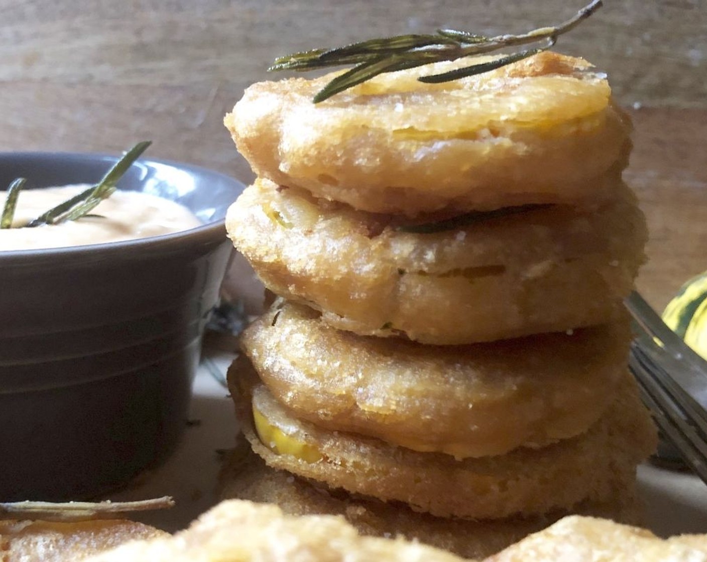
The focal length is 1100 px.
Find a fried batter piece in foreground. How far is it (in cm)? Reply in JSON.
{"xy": [448, 475], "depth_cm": 16.3}
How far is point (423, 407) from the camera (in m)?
0.16
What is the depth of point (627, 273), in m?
0.16
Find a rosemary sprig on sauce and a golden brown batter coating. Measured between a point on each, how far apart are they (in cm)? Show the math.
Rosemary sprig on sauce: at (91, 193), depth ≈ 21.2 cm
Golden brown batter coating: at (444, 267), depth ≈ 15.5 cm
Gap across the image ≈ 6.5 cm
Depth gap = 21.2 - 15.5 = 5.7 cm
Distance = sqrt(gap across the image^2 + depth gap^2) = sqrt(6.5^2 + 5.7^2) = 8.6 cm
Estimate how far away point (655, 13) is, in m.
0.26
